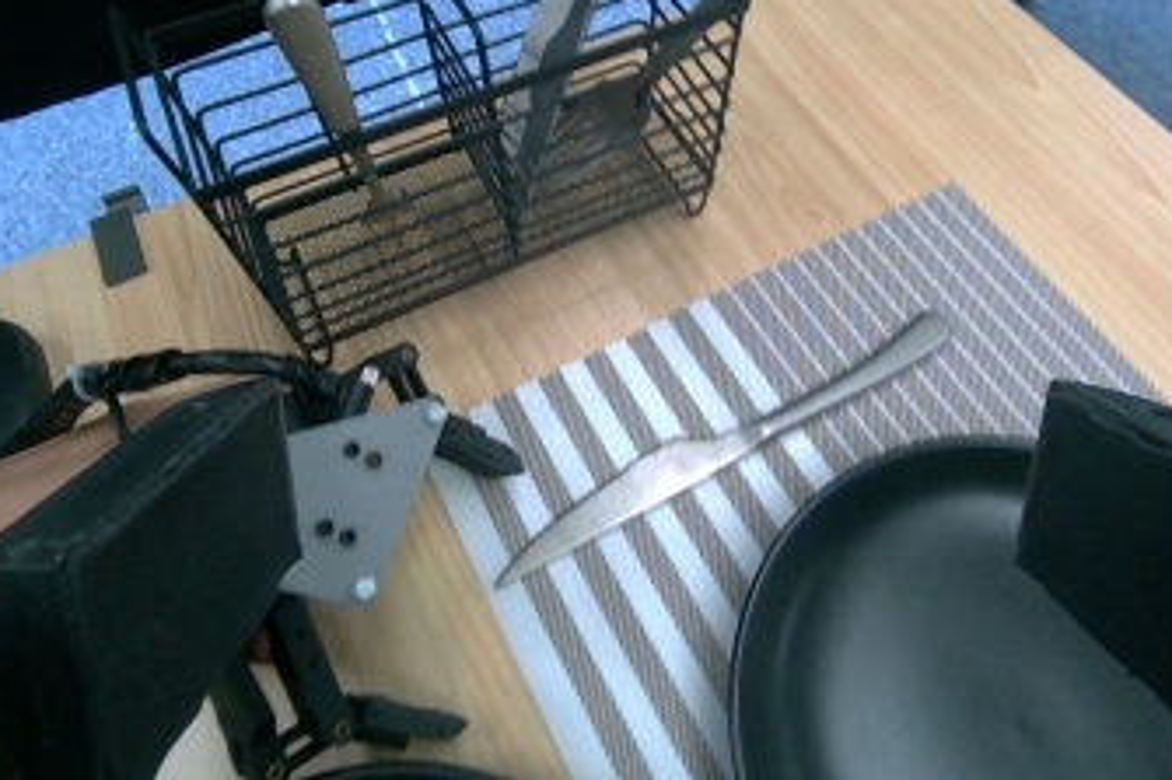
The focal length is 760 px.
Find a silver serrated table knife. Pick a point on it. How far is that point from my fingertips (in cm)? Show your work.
Where the fingertips would meet: pixel (646, 403), depth ~ 11.2 cm
Silver serrated table knife: pixel (722, 449), depth ~ 32.4 cm
Forward = object depth - fingertip depth = 32.4 - 11.2 = 21.2 cm
Right of the fingertips ~ 4.9 cm
Down from the fingertips ~ 3.2 cm
Distance = sqrt(forward**2 + right**2 + down**2) = sqrt(21.2**2 + 4.9**2 + 3.2**2) = 22.0 cm
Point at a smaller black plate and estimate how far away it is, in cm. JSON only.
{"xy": [876, 641], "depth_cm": 28.1}
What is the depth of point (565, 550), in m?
0.305
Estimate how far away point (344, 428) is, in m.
0.198
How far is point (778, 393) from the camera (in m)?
0.338
